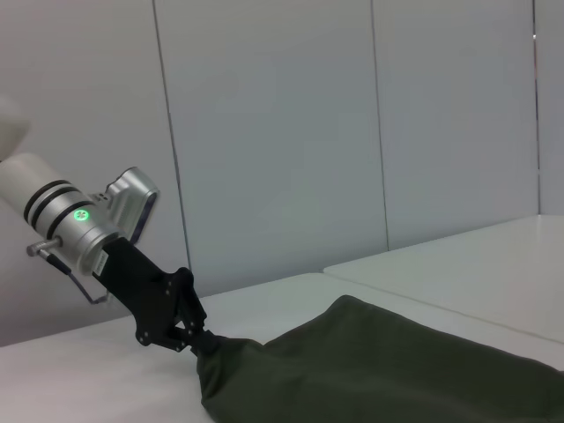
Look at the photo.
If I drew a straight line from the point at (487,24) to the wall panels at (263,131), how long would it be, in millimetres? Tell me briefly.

Somewhere around 522 millimeters.

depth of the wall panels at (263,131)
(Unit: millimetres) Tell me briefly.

It's roughly 916 millimeters from the lens.

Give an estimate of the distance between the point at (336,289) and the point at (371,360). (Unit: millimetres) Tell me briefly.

Roughly 275 millimeters.

